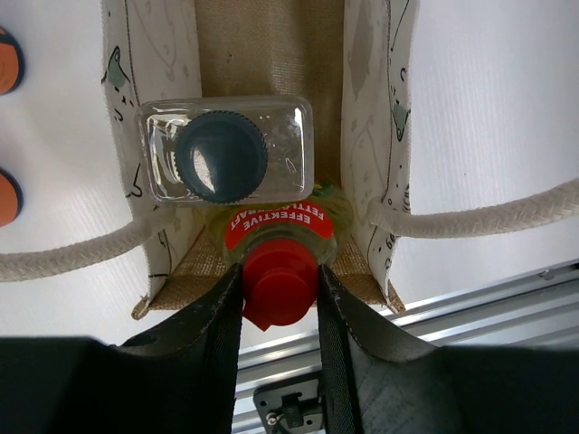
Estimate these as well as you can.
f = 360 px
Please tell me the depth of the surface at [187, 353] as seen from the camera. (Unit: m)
Approx. 0.063 meters.
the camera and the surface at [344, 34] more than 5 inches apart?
Yes.
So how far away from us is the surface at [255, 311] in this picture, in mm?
Approx. 134 millimeters.
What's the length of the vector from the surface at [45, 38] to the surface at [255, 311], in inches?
Approx. 11.4 inches.
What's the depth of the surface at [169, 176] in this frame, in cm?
Approx. 15.1 centimeters.
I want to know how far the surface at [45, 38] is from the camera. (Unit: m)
Approx. 0.276 meters.
